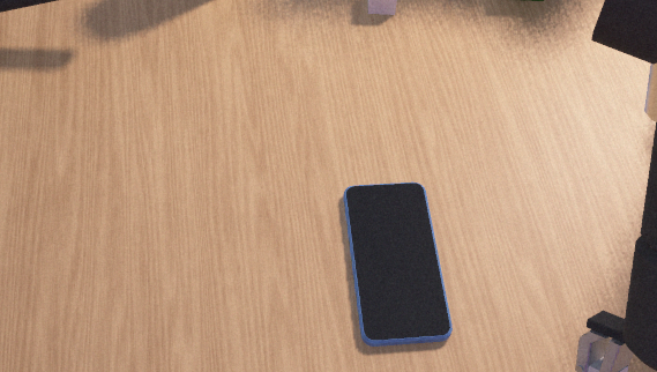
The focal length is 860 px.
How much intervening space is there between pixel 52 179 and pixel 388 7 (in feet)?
1.16

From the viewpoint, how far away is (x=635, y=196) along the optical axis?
0.73m

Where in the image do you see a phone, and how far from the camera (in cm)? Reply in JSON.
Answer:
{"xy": [395, 265], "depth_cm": 66.9}

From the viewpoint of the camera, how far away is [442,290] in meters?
0.66

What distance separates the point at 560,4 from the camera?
2.820 ft

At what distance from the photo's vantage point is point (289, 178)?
0.72 metres

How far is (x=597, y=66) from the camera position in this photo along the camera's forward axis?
31.95 inches

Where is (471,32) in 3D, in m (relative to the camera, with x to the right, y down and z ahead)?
(0.139, -0.149, 0.831)

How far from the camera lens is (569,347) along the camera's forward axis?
644mm

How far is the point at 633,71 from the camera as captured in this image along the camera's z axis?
810mm

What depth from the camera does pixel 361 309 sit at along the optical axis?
646 millimetres

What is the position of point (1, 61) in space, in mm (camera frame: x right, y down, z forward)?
(-297, -113, 785)
